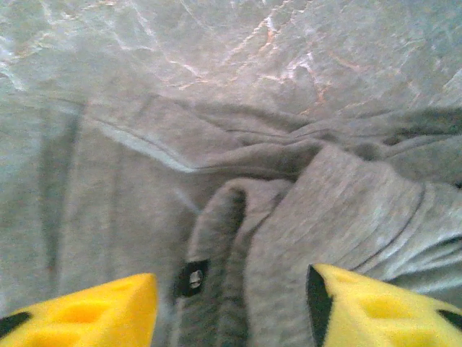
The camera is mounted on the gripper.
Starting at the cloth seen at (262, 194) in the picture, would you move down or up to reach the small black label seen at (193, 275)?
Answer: Down.
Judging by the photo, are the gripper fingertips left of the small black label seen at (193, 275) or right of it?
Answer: Right.
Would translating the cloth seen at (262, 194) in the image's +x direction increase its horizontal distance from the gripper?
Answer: Yes.
